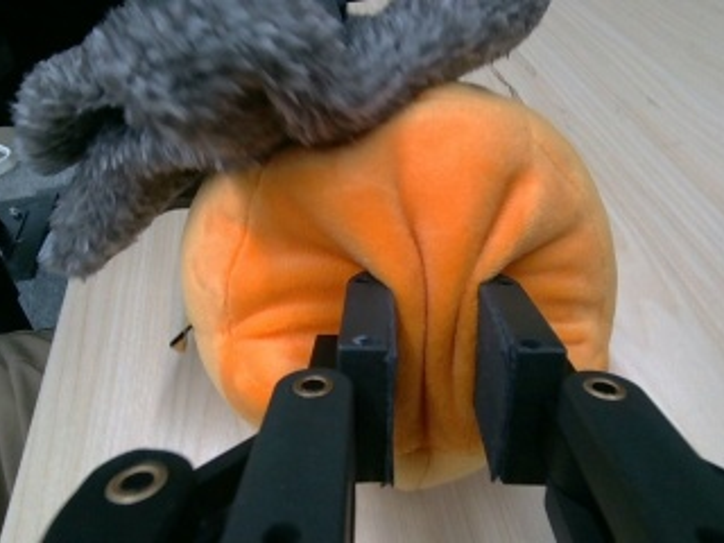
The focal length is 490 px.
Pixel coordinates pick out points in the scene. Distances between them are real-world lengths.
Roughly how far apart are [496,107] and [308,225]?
0.04 metres

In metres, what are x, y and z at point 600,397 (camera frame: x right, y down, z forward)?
(0.032, 0.017, 0.065)

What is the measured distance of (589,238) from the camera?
0.312ft

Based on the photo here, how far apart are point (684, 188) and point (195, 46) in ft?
0.84

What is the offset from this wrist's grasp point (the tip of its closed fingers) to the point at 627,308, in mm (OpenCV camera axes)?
(99, 9, 91)

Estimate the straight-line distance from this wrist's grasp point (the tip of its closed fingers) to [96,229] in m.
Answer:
0.08

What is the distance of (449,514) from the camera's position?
0.509 ft

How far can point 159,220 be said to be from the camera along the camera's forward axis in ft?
0.84

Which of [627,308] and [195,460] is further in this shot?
[627,308]

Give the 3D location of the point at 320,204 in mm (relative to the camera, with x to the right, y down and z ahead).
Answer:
(-7, -12, 87)

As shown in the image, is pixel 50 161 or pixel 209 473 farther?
pixel 50 161

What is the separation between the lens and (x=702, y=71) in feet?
1.08

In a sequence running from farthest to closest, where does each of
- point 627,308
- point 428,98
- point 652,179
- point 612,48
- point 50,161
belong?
point 612,48, point 652,179, point 627,308, point 50,161, point 428,98

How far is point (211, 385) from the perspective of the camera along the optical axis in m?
0.19

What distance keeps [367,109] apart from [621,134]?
25.8 centimetres

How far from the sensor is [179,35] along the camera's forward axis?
0.290 ft

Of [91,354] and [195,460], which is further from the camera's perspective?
[91,354]

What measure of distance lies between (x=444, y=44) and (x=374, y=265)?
4.7 cm

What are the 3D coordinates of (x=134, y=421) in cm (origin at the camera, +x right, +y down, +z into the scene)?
(-8.4, 5.6, 18.4)

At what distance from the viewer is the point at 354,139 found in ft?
0.28

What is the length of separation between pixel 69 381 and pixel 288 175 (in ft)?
0.53

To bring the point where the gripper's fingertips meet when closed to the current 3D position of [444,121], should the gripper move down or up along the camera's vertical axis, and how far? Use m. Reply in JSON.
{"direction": "up", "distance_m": 0.033}

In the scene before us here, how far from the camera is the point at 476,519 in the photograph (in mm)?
154

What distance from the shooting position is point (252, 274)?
0.301ft

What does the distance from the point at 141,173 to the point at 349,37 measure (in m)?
0.06

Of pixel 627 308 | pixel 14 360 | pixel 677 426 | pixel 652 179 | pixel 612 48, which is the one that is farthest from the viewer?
pixel 612 48

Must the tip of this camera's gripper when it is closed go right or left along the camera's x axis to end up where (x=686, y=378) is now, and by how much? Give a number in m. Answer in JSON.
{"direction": "right", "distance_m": 0.110}
